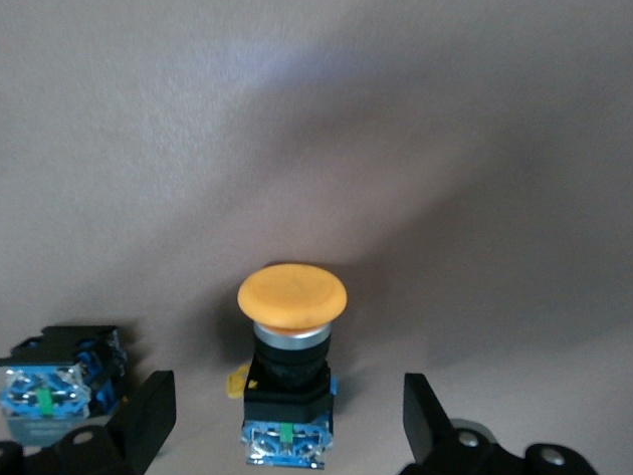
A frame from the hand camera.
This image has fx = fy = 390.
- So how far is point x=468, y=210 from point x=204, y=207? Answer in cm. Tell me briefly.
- It comes to 10.2 cm.
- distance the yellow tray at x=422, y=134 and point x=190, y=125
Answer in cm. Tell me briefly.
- I can't answer that: there isn't a yellow tray in the photo.
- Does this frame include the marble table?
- No.
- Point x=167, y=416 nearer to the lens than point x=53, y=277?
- Yes.
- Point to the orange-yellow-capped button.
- x=288, y=364
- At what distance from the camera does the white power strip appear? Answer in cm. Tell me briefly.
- I'd need a view that shows the white power strip, and this one doesn't.
